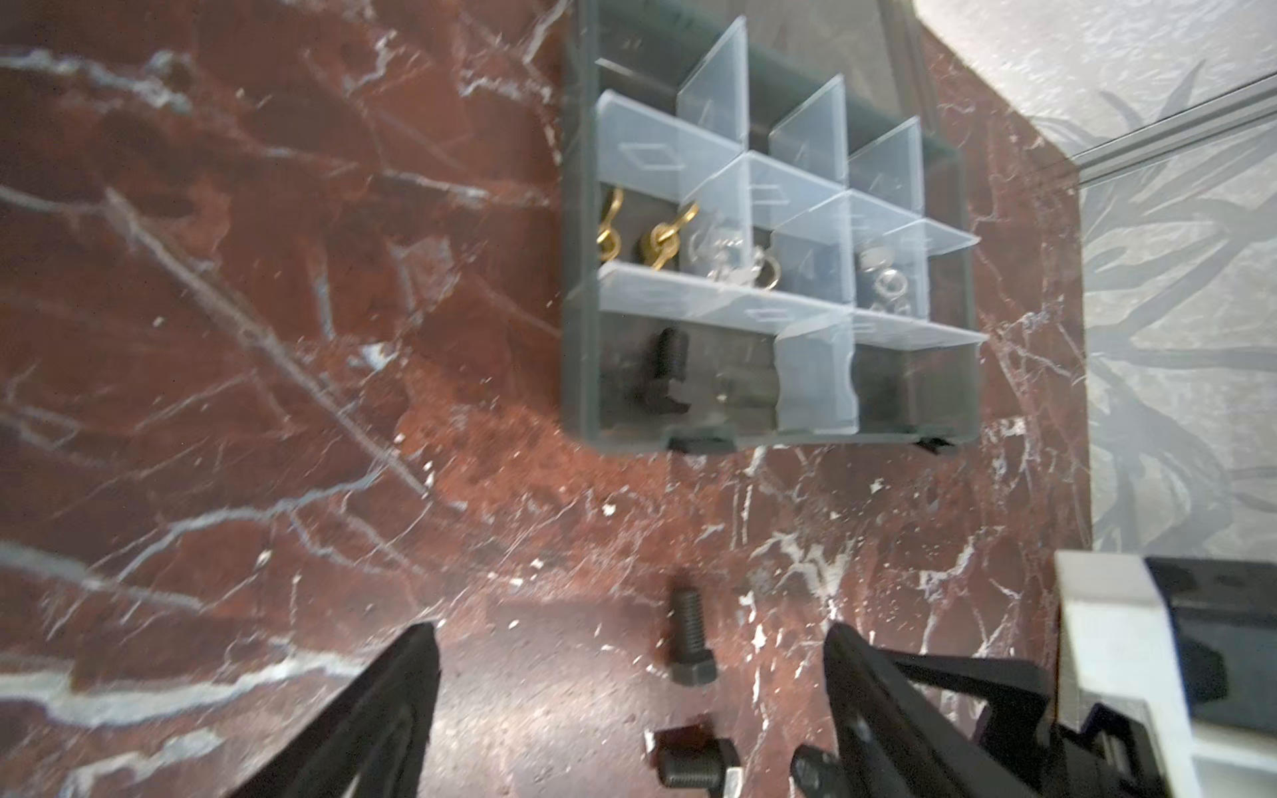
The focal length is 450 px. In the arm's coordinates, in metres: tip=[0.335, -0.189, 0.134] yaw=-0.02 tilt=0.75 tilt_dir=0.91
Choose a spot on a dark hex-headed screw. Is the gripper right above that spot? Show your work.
Dark hex-headed screw: pixel (694, 669)
Where the gripper would land: (496, 549)
Gap right in the picture ~ 0.090 m
Gap up in the picture ~ -0.058 m
Picture right, in the arm's axes = (cos(yaw), sin(yaw)) = (cos(-0.02), sin(-0.02)) = (1.000, -0.020)
Picture up, in the arm's axes = (-sin(yaw), cos(yaw)) = (0.020, 1.000)
Move = gap right * picture right + gap up * picture up = 0.090 * (1.000, -0.020) + (-0.058) * (0.020, 1.000) = (0.089, -0.060) m
Goal = tip + move = (0.335, -0.189) + (0.089, -0.060) = (0.424, -0.249) m
Distance to move = sqrt(0.089**2 + (-0.060)**2) = 0.107 m
Lined up (within 0.02 m)? 0.107 >= 0.02, so no
